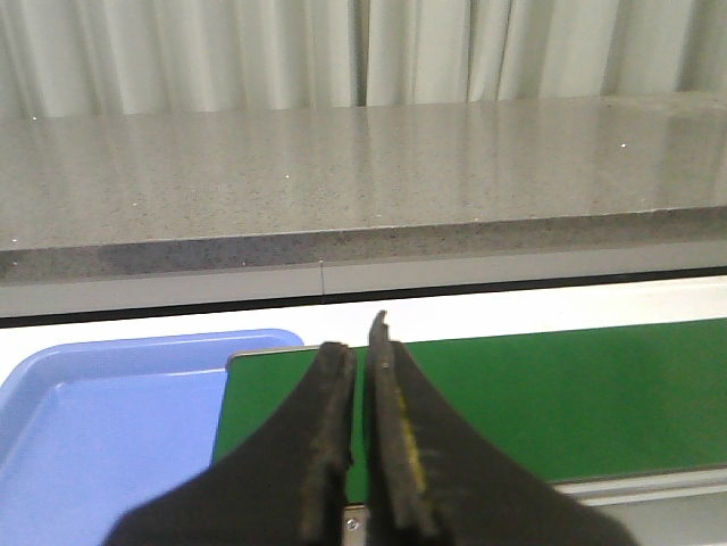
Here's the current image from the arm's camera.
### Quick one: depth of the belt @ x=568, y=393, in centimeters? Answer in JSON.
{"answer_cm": 40.2}

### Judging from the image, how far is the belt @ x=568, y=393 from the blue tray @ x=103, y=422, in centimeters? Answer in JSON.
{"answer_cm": 38.3}

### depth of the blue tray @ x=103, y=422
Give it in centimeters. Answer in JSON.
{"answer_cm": 48.4}

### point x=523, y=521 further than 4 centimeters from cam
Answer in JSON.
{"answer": true}

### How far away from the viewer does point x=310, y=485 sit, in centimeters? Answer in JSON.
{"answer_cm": 6.7}

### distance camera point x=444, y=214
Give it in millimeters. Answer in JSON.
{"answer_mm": 642}

